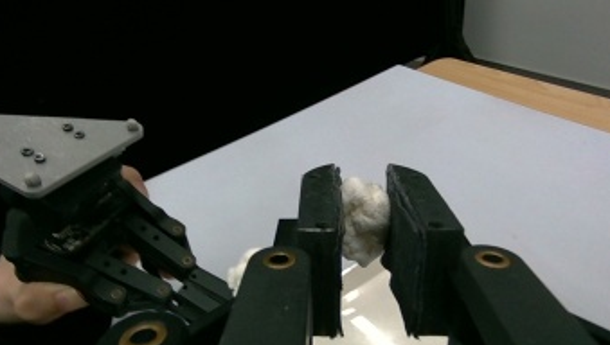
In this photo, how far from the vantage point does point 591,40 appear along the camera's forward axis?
1.35m

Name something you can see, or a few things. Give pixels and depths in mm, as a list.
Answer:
- cotton ball (364, 218): 93 mm

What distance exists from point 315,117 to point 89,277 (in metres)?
0.41

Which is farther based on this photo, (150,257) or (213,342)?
(150,257)

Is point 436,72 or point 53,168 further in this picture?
point 436,72

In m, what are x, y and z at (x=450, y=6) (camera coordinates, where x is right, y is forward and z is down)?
(0.447, 1.166, -0.508)

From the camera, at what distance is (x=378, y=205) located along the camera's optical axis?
9.4cm

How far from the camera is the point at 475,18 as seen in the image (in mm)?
1733

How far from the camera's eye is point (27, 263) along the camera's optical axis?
0.21 metres

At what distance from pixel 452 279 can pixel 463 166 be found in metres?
0.35

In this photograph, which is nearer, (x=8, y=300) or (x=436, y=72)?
(x=8, y=300)

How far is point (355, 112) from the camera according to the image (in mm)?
558

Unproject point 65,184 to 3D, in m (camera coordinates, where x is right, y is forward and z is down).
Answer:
(-0.120, 0.202, 0.006)

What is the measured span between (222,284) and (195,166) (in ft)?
1.14

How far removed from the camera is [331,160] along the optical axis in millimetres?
474

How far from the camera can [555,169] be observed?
1.167 feet

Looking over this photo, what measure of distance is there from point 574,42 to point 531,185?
4.667 ft

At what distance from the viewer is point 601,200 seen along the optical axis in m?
0.31
